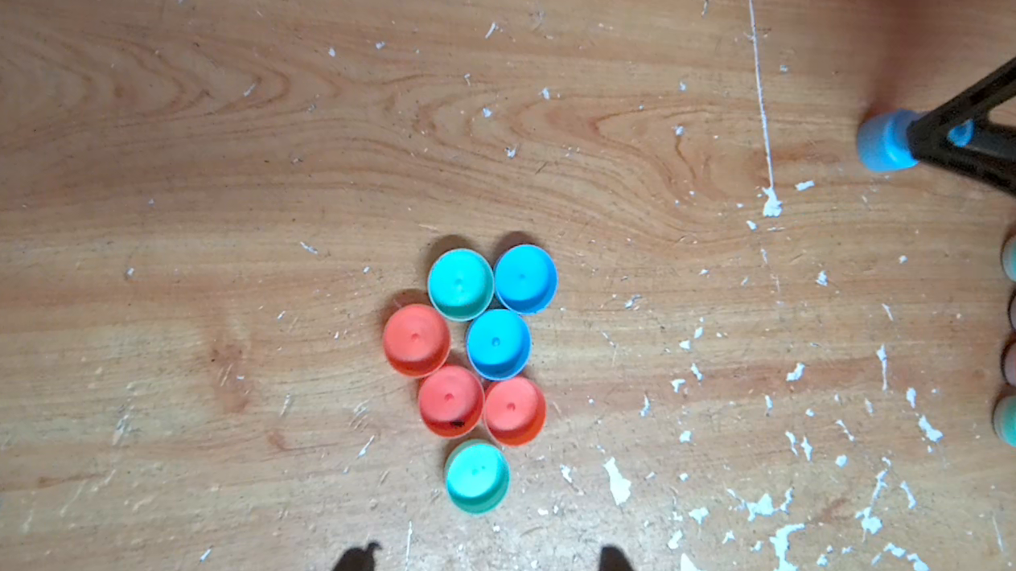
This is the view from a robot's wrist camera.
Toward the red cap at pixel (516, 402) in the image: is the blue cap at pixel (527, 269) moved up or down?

down

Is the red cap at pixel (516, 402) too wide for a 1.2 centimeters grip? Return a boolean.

true

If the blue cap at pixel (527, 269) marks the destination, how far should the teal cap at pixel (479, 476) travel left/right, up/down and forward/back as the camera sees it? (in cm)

right by 2.0 centimeters, up by 7.9 centimeters, forward by 0.4 centimeters

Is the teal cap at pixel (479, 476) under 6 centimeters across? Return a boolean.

true

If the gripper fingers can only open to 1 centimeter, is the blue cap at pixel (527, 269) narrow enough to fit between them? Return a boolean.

false

